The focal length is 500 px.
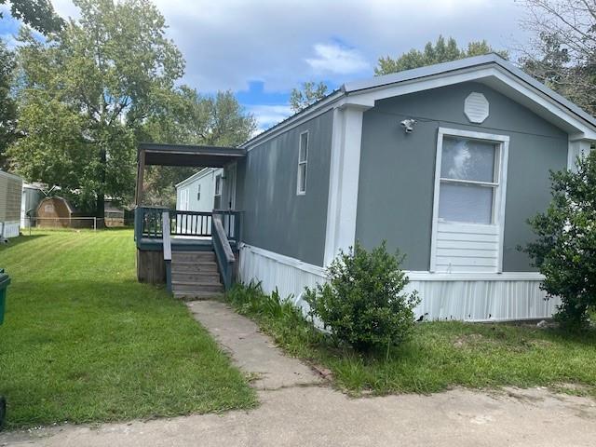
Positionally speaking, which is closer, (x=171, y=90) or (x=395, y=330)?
(x=395, y=330)

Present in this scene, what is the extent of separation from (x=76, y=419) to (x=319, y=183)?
4.45 metres

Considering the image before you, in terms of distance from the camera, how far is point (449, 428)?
3764mm

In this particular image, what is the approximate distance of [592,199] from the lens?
632 cm

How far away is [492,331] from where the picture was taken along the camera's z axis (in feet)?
21.8

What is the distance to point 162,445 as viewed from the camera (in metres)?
3.33

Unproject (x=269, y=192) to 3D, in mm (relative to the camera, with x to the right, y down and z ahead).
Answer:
(-547, -601, 9648)

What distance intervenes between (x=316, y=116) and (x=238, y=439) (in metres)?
5.04

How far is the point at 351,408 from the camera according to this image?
4.09 m

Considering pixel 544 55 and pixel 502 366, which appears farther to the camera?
pixel 544 55

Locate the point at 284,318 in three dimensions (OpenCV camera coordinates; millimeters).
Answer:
(-184, 1304, 6844)

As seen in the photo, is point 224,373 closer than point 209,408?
No

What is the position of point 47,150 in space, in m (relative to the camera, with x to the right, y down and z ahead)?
(-15.17, -4.42, 30.28)

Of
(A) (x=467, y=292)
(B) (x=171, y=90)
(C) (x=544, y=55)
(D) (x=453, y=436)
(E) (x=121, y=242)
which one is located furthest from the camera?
(B) (x=171, y=90)

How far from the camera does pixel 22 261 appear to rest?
1374 centimetres

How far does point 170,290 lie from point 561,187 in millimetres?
6737

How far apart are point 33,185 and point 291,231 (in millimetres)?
30313

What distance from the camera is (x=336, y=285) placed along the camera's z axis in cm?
521

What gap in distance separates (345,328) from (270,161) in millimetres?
5348

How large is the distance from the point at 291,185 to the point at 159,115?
1109 inches

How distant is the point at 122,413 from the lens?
3.78m

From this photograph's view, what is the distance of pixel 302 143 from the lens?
8.15 meters

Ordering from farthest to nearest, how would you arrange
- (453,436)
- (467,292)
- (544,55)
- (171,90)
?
(171,90) > (544,55) > (467,292) > (453,436)
